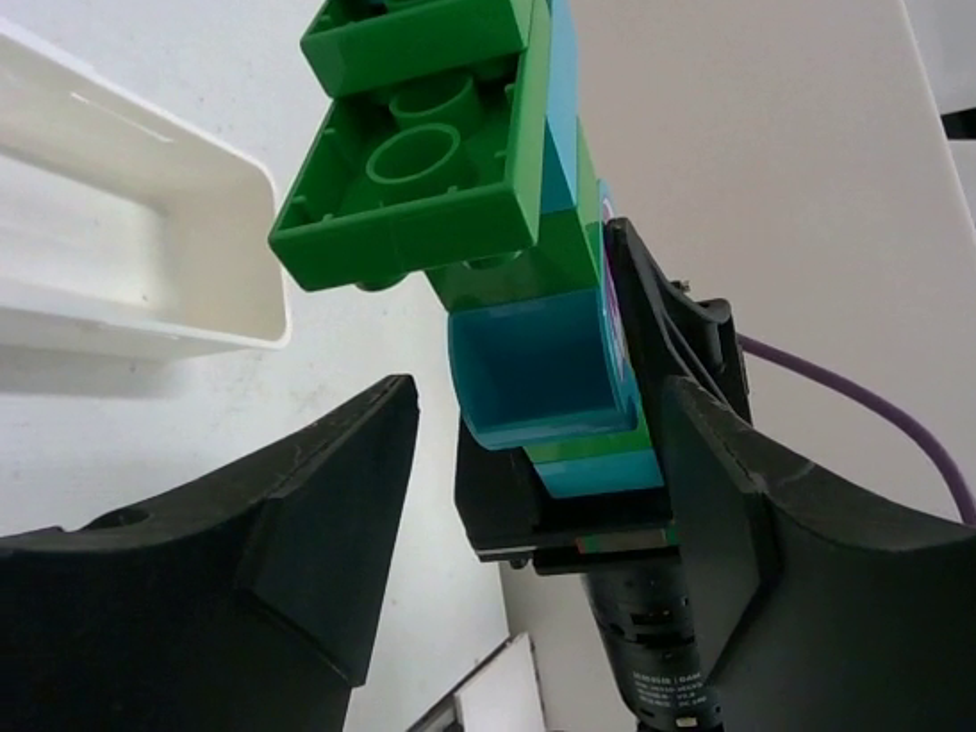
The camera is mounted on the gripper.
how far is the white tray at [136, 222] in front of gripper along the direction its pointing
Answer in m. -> About 0.167 m, forward only.
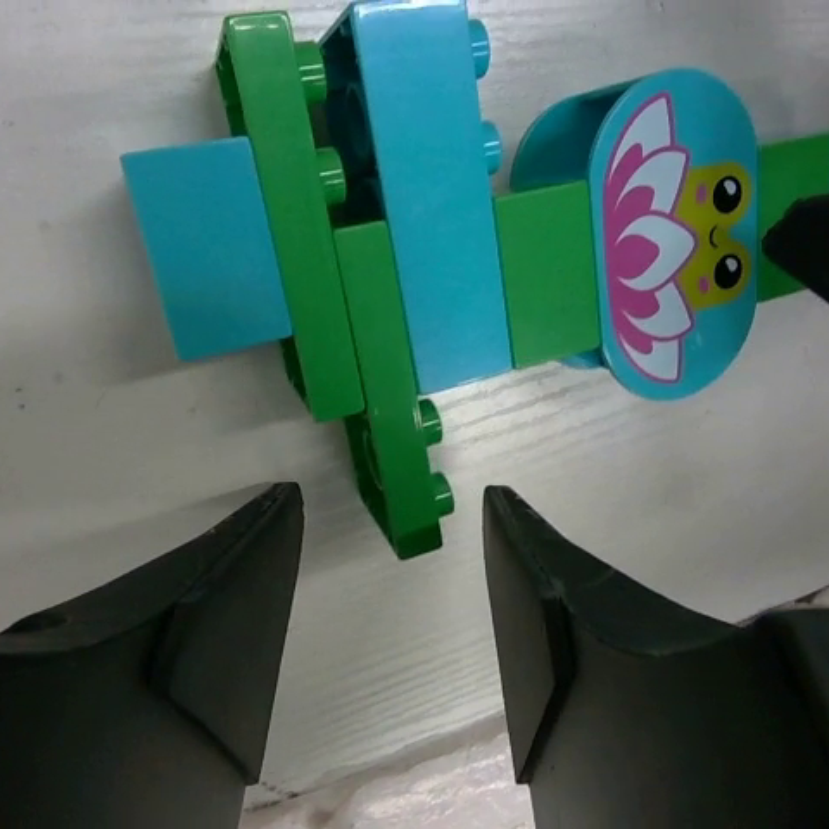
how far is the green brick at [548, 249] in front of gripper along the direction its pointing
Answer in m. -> About 0.020 m, forward only.
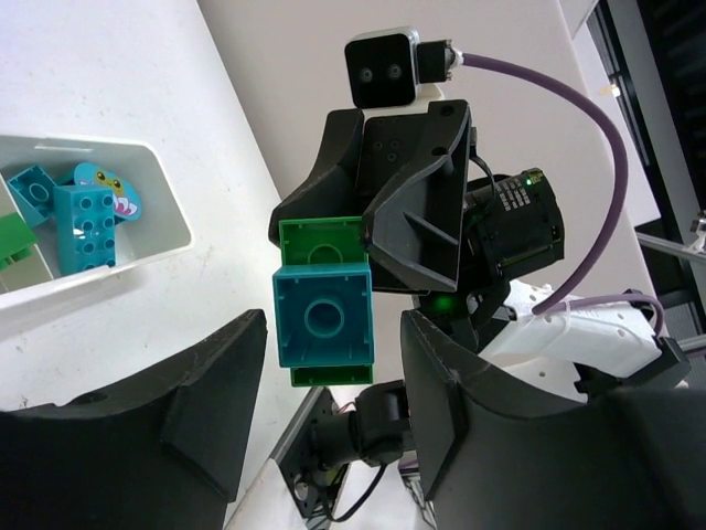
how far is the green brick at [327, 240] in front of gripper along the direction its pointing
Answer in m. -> About 0.025 m, forward only.
